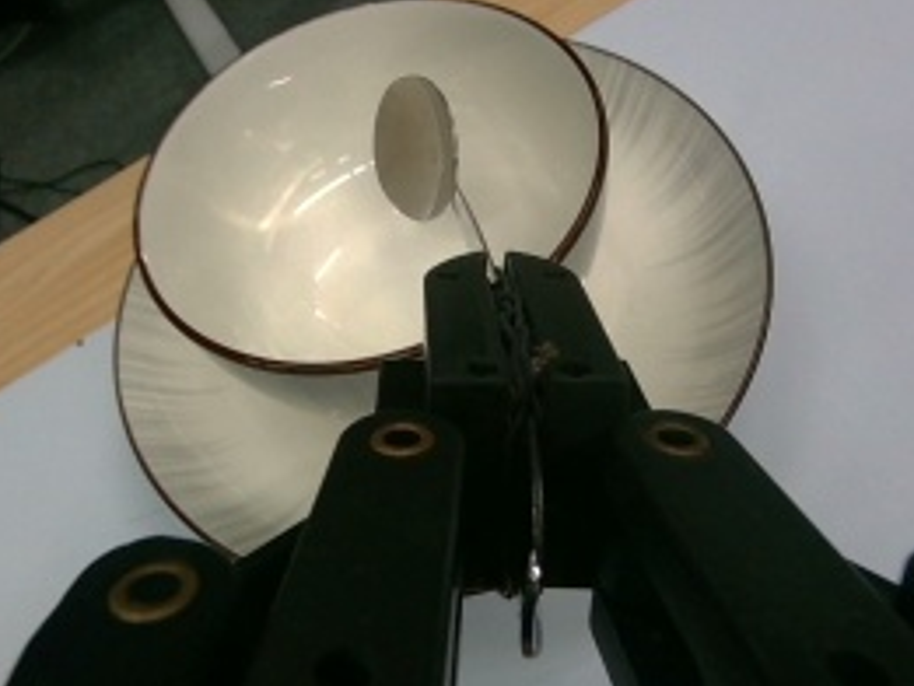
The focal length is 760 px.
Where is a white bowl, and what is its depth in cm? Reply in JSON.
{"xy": [285, 260], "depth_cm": 21.5}
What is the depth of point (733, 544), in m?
0.06
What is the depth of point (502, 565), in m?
0.08
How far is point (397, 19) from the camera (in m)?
0.20
